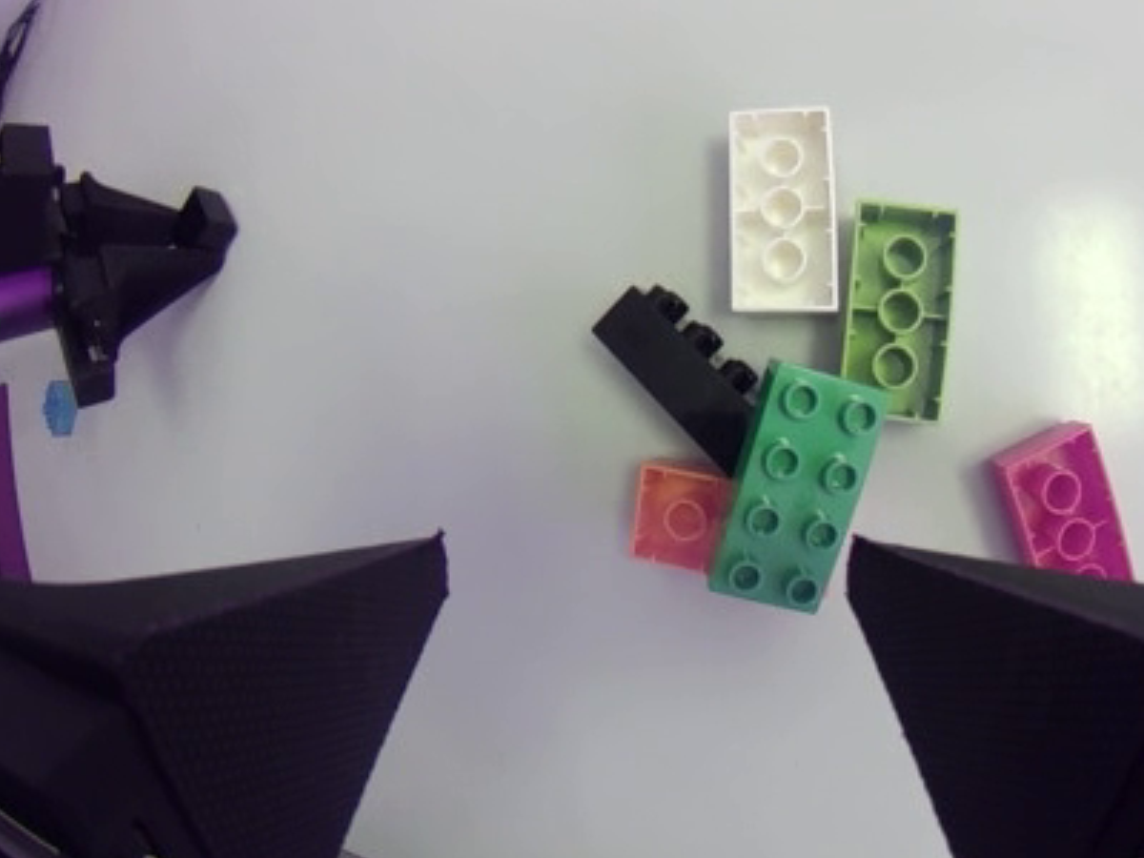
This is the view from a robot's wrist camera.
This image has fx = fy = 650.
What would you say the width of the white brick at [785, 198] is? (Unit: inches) 1.3 inches
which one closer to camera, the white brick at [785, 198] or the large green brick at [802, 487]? the large green brick
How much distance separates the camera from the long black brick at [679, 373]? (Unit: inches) 7.3 inches
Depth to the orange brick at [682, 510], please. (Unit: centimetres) 19.8 centimetres
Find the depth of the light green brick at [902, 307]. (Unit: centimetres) 18.3 centimetres
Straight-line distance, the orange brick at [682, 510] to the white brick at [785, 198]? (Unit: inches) 3.9 inches
